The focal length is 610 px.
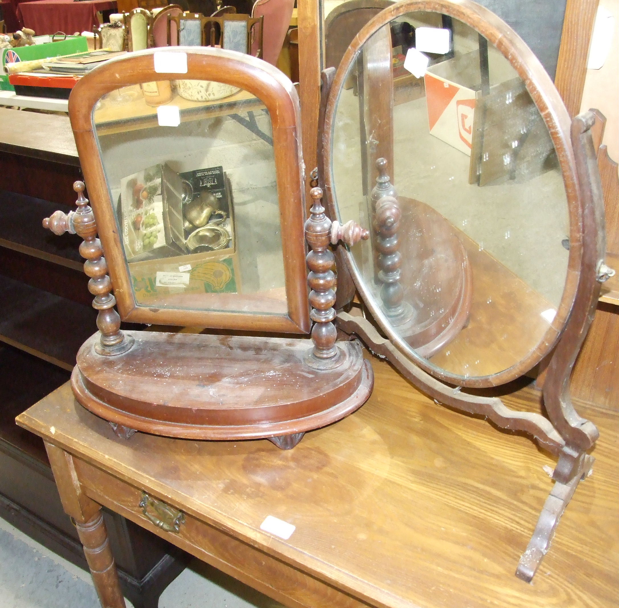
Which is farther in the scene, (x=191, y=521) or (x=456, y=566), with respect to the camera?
(x=191, y=521)

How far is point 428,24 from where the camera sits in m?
0.68

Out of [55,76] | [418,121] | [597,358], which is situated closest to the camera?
[418,121]

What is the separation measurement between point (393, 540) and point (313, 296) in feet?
1.05

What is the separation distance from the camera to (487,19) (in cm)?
61

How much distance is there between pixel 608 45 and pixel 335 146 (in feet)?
1.13

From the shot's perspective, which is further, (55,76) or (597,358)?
(55,76)

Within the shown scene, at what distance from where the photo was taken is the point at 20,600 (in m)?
1.48

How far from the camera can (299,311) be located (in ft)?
2.79

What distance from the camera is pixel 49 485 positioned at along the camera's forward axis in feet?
4.69

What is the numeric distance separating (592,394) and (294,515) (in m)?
0.48

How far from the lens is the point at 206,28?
1.44 m

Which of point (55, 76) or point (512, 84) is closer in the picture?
point (512, 84)

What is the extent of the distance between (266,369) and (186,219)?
242mm

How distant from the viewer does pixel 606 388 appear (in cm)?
89

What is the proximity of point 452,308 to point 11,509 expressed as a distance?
137cm

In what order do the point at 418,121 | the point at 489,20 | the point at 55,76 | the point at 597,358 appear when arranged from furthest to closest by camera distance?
1. the point at 55,76
2. the point at 597,358
3. the point at 418,121
4. the point at 489,20

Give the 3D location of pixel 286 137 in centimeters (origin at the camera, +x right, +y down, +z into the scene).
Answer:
(-3, -20, 73)

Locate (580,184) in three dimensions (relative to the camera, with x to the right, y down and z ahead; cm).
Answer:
(26, -12, 59)

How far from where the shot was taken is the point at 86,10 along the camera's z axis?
171 inches

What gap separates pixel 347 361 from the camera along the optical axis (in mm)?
879

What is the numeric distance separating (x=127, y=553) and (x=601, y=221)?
1.19 meters

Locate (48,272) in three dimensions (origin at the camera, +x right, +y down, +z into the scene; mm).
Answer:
(-730, -87, 1714)
